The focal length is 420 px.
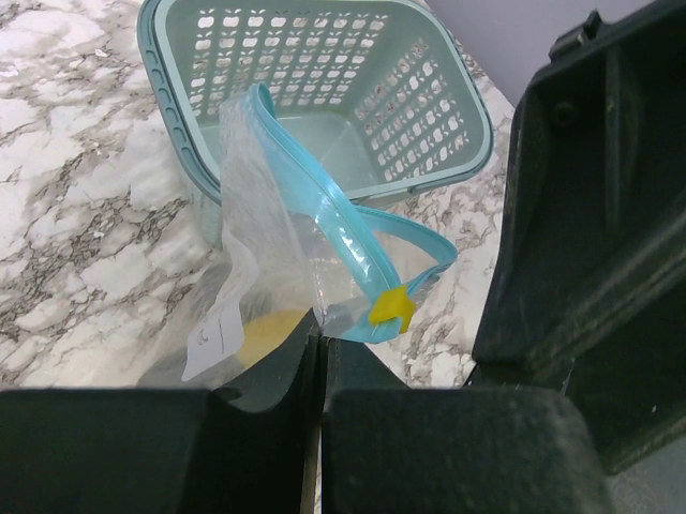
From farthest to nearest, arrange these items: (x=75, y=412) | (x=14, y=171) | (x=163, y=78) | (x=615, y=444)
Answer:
1. (x=14, y=171)
2. (x=163, y=78)
3. (x=615, y=444)
4. (x=75, y=412)

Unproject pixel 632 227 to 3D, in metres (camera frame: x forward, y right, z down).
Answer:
(0.077, 0.053, -0.006)

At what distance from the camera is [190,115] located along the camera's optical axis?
275 mm

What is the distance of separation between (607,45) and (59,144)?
0.458 m

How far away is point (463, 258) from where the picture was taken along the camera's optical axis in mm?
580

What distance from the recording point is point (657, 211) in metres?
0.075

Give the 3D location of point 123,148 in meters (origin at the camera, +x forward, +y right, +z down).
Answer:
(0.425, -0.228, -0.117)

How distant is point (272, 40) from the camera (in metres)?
0.391

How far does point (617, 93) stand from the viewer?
91 mm

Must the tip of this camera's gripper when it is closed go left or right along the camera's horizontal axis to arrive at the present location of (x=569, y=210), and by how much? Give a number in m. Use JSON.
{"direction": "right", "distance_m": 0.056}

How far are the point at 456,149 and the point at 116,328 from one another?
370 mm

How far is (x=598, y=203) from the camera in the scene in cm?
8.7

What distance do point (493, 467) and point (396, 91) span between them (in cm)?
50.4

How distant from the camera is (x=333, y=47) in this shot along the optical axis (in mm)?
436

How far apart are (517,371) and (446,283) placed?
48.9 cm

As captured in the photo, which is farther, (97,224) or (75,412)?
(97,224)

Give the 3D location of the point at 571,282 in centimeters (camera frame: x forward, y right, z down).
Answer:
(7.8, 4.2, 0.4)

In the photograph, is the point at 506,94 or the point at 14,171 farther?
the point at 506,94

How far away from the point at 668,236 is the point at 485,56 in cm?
78.2

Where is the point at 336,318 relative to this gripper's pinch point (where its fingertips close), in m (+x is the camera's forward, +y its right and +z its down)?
(-0.026, 0.004, -0.002)

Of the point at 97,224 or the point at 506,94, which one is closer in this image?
the point at 97,224

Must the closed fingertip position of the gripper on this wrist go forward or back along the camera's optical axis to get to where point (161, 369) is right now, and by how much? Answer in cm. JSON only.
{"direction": "forward", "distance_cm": 23.3}

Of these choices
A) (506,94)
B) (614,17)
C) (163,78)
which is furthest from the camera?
(506,94)

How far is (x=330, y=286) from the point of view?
0.398 feet

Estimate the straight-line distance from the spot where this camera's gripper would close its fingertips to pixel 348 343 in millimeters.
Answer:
44

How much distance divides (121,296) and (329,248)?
0.336m

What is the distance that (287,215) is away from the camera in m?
0.125
